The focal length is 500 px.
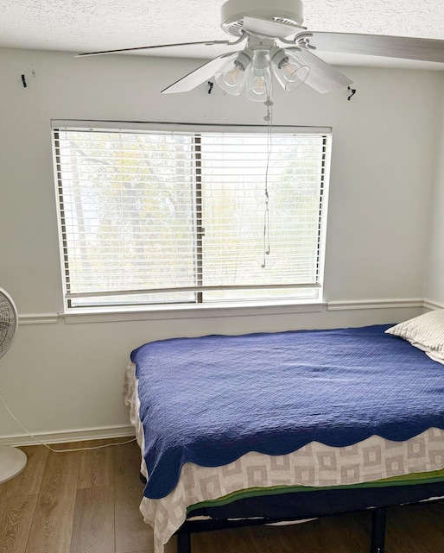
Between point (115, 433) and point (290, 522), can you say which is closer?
point (290, 522)

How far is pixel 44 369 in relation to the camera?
3.12m

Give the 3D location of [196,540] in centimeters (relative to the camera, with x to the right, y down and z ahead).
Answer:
(-12, 122, 224)

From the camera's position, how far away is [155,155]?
10.3 ft

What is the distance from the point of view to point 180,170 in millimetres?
3206

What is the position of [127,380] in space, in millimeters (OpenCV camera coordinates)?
(-596, 659, 3099)

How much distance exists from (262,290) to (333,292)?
511 millimetres

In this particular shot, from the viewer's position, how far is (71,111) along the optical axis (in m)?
2.99

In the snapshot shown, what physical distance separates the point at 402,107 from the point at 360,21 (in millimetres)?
1108

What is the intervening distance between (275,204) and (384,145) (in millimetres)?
869

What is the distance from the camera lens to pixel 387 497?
202 centimetres

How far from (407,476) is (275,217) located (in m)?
1.87

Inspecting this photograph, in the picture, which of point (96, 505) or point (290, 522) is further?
point (96, 505)

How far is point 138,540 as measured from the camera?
7.29ft

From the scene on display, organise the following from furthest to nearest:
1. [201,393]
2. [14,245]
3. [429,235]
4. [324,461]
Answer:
1. [429,235]
2. [14,245]
3. [201,393]
4. [324,461]

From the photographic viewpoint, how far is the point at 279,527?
7.62 feet

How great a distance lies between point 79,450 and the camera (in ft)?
10.1

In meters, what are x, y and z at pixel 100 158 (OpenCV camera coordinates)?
(-0.74, -0.72, 3.07)

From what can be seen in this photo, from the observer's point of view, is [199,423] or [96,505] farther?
[96,505]

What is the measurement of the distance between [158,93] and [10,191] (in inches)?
41.8

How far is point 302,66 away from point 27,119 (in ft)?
6.14

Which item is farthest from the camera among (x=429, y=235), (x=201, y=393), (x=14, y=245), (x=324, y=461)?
(x=429, y=235)

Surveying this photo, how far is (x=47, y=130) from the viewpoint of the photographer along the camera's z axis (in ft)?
9.76
